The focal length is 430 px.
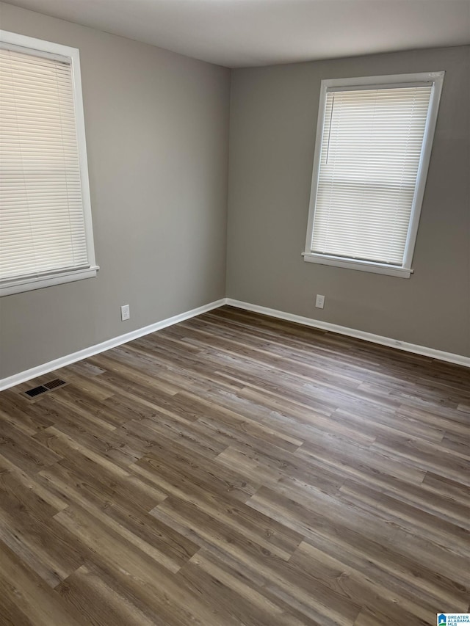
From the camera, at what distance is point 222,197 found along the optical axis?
14.9ft

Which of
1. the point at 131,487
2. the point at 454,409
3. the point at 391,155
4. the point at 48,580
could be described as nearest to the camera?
the point at 48,580

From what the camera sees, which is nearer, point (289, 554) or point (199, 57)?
point (289, 554)

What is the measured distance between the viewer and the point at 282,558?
1804 mm

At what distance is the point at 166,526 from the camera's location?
1939 mm

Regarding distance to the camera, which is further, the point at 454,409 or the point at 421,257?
the point at 421,257

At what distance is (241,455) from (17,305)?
6.03ft

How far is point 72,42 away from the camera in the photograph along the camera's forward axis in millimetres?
2877

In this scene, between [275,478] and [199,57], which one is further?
[199,57]

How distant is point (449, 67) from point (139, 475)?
3.52 metres

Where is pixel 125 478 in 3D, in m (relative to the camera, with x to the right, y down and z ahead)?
(-0.57, 0.86, 2.22)

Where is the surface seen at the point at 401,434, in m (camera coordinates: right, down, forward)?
(1.04, 0.77, 2.69)

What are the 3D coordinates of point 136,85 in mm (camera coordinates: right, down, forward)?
(-779, -1795, 3371)

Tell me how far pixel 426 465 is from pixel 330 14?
2.63 meters

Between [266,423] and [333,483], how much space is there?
61cm

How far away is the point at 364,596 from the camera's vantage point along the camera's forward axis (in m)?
1.66

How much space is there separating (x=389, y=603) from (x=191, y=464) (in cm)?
113

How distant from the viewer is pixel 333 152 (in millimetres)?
3869

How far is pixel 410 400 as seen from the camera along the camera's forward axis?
3080mm

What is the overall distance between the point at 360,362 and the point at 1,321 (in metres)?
2.77

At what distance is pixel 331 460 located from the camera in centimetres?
242

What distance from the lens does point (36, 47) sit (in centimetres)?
269

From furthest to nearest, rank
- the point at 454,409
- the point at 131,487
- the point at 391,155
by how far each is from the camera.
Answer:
the point at 391,155, the point at 454,409, the point at 131,487
